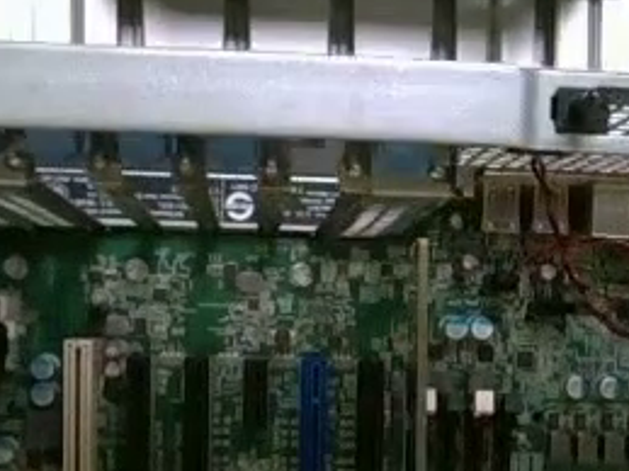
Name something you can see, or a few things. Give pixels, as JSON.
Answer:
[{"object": "ram", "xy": [421, 418]}]

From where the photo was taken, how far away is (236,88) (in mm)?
197

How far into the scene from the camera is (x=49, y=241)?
344 millimetres

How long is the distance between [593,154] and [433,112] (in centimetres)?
3.7

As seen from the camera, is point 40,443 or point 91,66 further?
point 40,443

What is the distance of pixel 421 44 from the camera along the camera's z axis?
1.243 ft

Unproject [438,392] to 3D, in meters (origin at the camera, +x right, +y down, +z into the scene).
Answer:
(0.045, 0.057, 0.343)

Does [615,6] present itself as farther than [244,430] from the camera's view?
Yes

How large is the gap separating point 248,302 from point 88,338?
0.058 metres

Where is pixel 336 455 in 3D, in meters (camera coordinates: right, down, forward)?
(0.008, 0.080, 0.341)

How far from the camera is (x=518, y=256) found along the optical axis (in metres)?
0.352

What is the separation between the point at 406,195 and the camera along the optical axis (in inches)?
9.56

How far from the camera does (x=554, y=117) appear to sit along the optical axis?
0.667ft

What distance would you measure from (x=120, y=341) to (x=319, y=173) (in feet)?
0.430

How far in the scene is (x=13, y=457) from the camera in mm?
332

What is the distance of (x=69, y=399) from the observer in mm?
326

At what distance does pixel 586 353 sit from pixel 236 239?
135 mm
